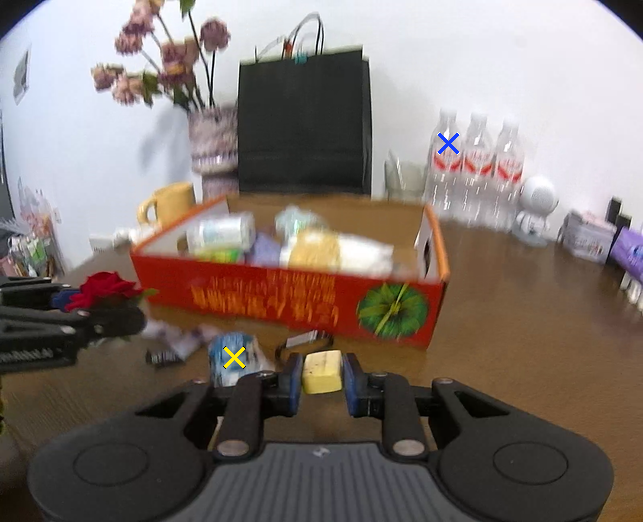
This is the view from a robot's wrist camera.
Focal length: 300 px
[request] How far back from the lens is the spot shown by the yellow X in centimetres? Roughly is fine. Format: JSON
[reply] {"estimate_cm": 22}
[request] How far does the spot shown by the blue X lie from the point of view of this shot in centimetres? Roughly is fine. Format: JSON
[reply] {"estimate_cm": 47}
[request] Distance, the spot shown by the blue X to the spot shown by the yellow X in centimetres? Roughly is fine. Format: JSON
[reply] {"estimate_cm": 51}
